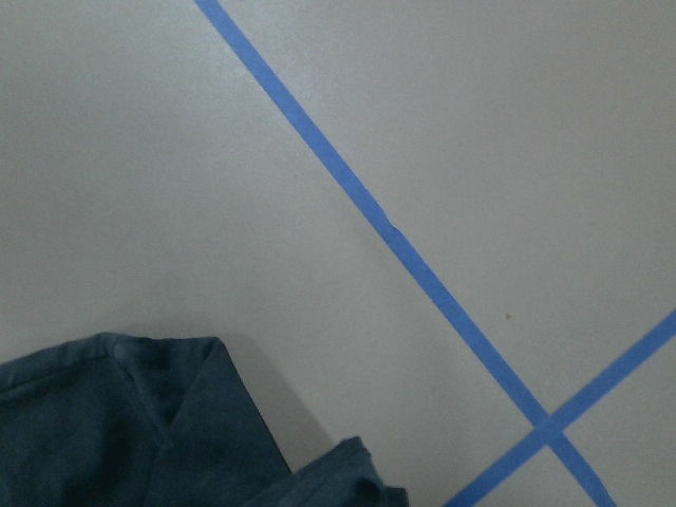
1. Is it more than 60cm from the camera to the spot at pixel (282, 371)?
nope
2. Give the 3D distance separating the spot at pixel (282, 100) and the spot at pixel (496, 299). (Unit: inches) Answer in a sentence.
The distance separating the spot at pixel (282, 100) and the spot at pixel (496, 299) is roughly 6.1in.
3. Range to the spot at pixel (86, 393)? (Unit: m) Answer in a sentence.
In camera coordinates, the spot at pixel (86, 393) has a depth of 0.243m.
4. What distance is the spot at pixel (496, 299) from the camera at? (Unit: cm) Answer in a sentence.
The spot at pixel (496, 299) appears at a camera distance of 25.5cm.
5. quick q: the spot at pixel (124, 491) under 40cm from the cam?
yep
